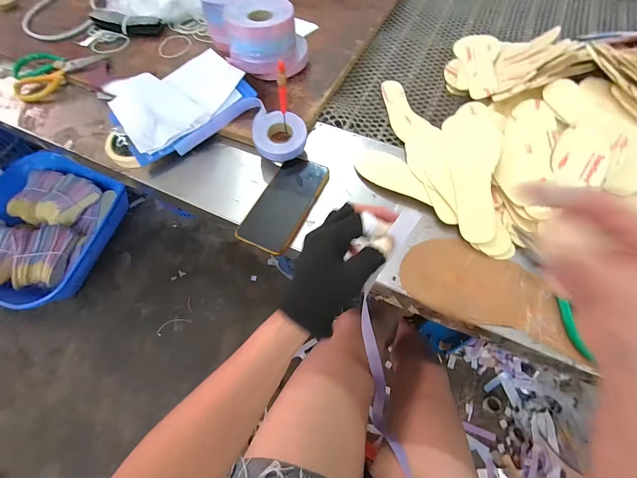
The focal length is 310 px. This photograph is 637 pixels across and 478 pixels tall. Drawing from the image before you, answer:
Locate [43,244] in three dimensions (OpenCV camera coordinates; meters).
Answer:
(-0.978, 0.021, 1.097)

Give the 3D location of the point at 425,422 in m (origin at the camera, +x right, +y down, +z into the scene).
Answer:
(0.165, 0.283, 0.475)

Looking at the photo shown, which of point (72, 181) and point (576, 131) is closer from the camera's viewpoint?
point (576, 131)

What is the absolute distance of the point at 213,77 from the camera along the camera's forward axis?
575 mm

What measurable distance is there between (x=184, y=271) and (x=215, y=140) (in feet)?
2.583

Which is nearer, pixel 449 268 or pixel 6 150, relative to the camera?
pixel 449 268

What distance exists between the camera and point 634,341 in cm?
16.9

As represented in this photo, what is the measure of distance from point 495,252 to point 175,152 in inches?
19.45

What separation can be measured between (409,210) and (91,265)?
121.8 cm

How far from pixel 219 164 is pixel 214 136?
4.9 centimetres

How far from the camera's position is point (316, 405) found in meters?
0.448

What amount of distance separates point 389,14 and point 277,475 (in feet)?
3.007

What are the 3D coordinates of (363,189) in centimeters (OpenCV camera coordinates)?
(6.7, -7.5, 46.7)

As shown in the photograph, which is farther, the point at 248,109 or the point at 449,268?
the point at 248,109

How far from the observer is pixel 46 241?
1.105 meters

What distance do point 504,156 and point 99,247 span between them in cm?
131.9

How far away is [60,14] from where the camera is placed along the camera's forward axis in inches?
27.85

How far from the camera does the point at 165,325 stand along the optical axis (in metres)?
1.094

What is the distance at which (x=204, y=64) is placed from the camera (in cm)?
56.2

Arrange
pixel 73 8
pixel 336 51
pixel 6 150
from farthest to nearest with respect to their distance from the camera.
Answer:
pixel 6 150 > pixel 73 8 > pixel 336 51

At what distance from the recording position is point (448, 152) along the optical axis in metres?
0.473

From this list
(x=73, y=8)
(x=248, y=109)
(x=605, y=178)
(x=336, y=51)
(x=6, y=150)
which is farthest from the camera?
(x=6, y=150)

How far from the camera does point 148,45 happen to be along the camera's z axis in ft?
2.057
